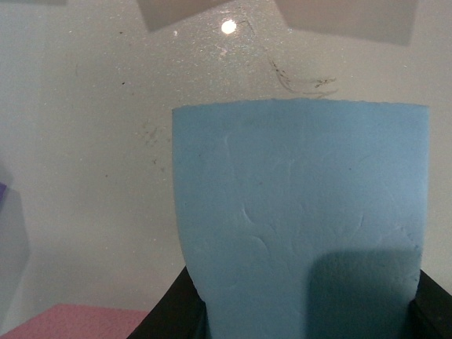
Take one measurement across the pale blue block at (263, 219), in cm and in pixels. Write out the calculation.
Actual size: about 5.4 cm
Edges: (176, 219), (425, 219)
Apparent size = 425 - 176 = 249 px
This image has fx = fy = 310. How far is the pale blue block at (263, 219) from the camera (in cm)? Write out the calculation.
Distance from the camera = focal length * actual size / apparent size = 310 * 5.4 / 249 = 6.7 cm
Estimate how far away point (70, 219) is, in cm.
16.4
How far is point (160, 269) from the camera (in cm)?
15.7
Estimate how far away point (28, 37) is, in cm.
17.4
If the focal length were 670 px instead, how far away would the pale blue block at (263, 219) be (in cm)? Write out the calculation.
Distance from the camera = focal length * actual size / apparent size = 670 * 5.4 / 249 = 14.5 cm
